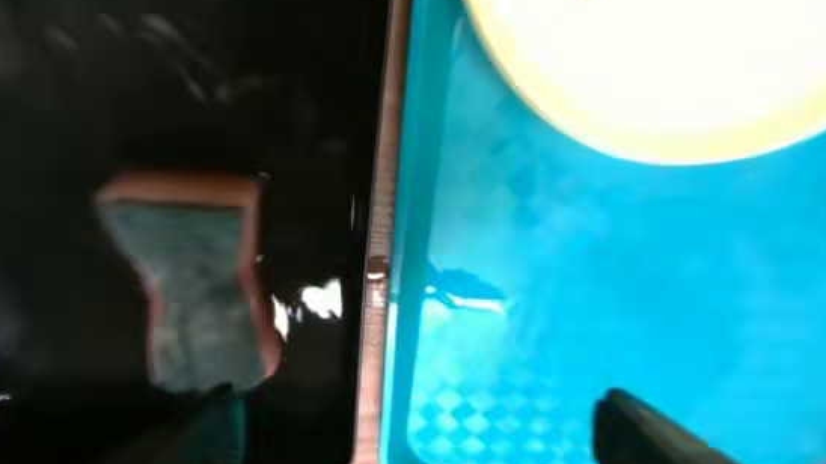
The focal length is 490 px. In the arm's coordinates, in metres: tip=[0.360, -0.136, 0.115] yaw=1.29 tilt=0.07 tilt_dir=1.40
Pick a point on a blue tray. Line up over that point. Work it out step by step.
Blue tray: at (679, 283)
Where the gripper would land: (400, 199)
Gap right in the image ≈ 0.131 m
Gap up in the image ≈ -0.046 m
Image right, in the arm's axes = (cos(yaw), sin(yaw)) = (cos(1.29), sin(1.29)) = (0.277, 0.961)
Image up, in the arm's axes = (-sin(yaw), cos(yaw)) = (-0.961, 0.277)
Move = gap right × image right + gap up × image up = 0.131 × (0.277, 0.961) + (-0.046) × (-0.961, 0.277) = (0.080, 0.113) m
Goal = tip + move = (0.360, -0.136) + (0.080, 0.113) = (0.440, -0.023) m
Distance to move = √(0.080² + 0.113²) = 0.138 m
Lined up already (within 0.02 m)? 0.138 ≥ 0.02, so no
